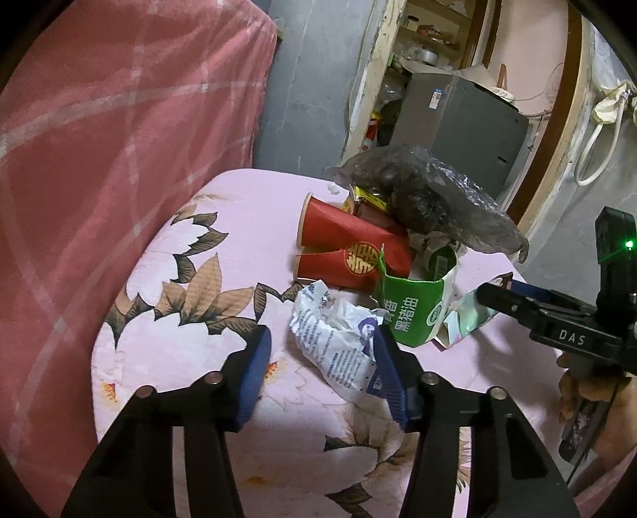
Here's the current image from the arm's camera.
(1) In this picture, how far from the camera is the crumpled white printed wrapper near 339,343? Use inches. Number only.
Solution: 4.5
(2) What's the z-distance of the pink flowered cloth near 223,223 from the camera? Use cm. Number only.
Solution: 20.9
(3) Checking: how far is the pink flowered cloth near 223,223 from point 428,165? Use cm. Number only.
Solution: 17.5
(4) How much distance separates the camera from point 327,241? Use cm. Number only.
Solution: 15.9
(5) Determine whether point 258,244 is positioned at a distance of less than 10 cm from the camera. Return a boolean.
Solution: False
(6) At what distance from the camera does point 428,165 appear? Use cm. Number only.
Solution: 12.9
